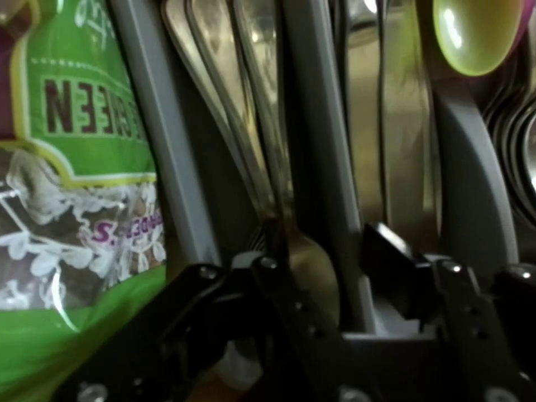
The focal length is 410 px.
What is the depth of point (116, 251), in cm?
12.0
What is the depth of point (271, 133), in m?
0.18
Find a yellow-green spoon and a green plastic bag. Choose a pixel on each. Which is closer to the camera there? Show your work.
Yellow-green spoon: at (475, 36), depth ≈ 16.2 cm
Green plastic bag: at (85, 123), depth ≈ 10.7 cm
Depths: 10.7 < 16.2
Closer to the camera: green plastic bag
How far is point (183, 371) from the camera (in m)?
0.10
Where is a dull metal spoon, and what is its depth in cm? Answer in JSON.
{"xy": [316, 268], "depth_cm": 18.3}
